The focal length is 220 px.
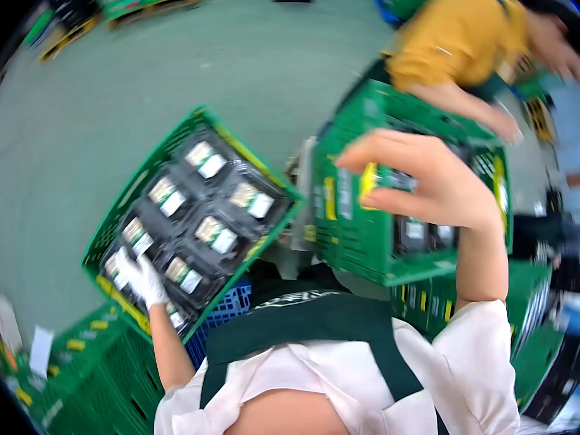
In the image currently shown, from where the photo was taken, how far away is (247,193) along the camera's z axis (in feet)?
1.843

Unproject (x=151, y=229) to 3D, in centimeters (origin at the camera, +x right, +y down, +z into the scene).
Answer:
(-37.5, 3.2, 51.7)

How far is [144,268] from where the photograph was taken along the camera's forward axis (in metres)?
0.438

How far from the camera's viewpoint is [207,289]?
55.0cm

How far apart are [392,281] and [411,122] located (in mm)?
416

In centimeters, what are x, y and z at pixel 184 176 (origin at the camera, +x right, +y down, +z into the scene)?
(-28.0, -10.9, 53.8)

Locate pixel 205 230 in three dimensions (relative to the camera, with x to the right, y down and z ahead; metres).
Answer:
(-0.218, 0.034, 0.544)

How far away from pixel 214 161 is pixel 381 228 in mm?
435

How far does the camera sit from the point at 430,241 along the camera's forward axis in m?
0.573

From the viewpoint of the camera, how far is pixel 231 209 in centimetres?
56.2

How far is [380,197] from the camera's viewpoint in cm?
16.5

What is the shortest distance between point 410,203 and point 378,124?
11.03 inches

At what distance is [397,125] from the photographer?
1.589 feet

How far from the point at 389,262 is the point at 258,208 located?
0.343 m

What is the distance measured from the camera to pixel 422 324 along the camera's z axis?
1079mm

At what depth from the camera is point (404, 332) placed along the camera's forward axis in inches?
7.83
